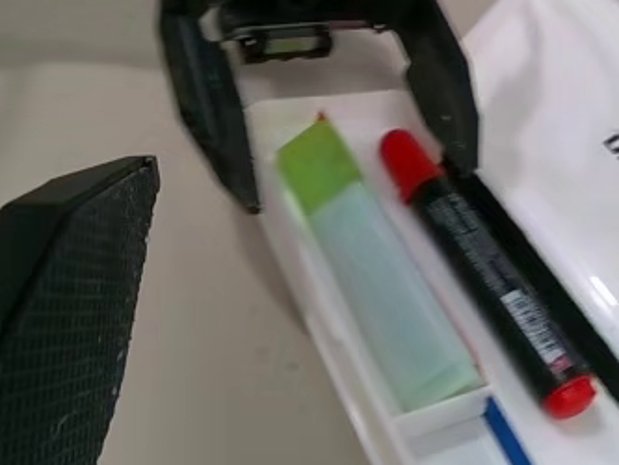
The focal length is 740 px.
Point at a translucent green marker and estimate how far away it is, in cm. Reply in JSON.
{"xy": [419, 350], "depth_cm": 23.4}
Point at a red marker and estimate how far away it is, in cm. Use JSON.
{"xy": [530, 335], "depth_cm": 23.7}
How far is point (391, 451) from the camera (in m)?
0.213
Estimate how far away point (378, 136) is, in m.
0.311
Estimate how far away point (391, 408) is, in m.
0.225
